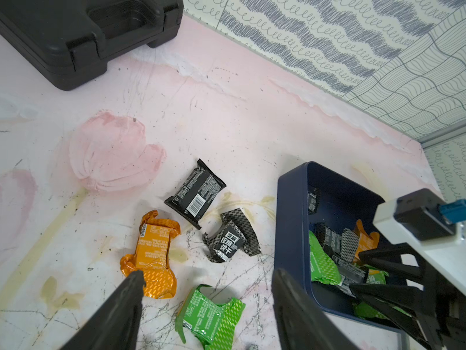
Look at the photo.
### From the wrist camera view, how far is the orange wrapper near (148, 260) from the fingertips in cm? Round it.
13

### From the wrist camera view, how far is the black packet near (191, 201) from the fingertips in cm? Round it.
16

### From the wrist camera view, how far is the green packet near (211, 320) from the fingertips in cm? Round it.
15

